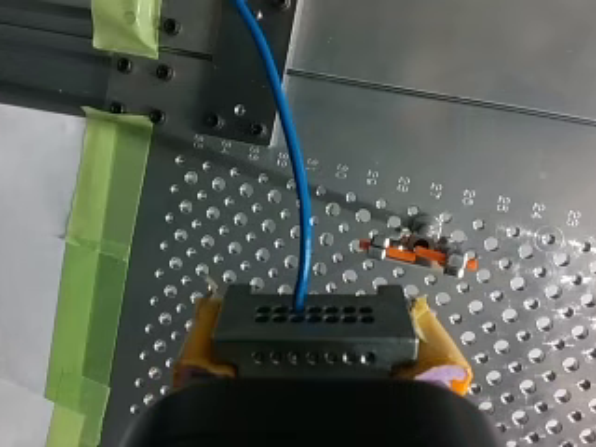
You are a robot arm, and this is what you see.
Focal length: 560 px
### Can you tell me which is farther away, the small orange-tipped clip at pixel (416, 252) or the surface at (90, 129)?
The surface at (90, 129).

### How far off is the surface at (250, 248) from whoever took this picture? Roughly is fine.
38 cm.

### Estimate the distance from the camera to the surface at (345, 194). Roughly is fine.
36 cm.

